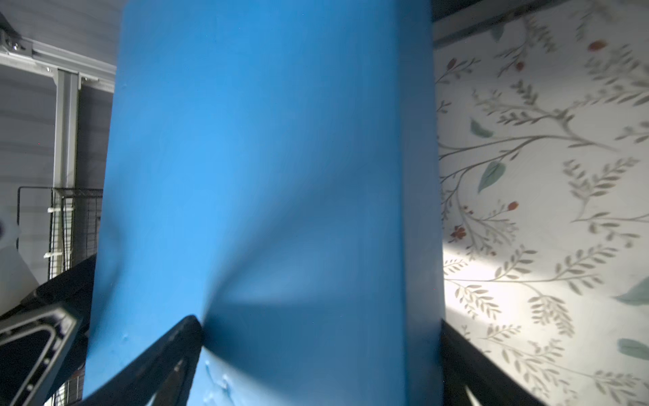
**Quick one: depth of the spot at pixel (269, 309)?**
Around 0.08 m.

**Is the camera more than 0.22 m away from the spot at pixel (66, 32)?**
Yep.

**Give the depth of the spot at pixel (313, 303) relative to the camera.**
Around 0.07 m.

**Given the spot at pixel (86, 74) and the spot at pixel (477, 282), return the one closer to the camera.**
The spot at pixel (477, 282).

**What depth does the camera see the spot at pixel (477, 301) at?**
Around 0.22 m.

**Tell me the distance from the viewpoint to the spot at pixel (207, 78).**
Around 0.10 m.

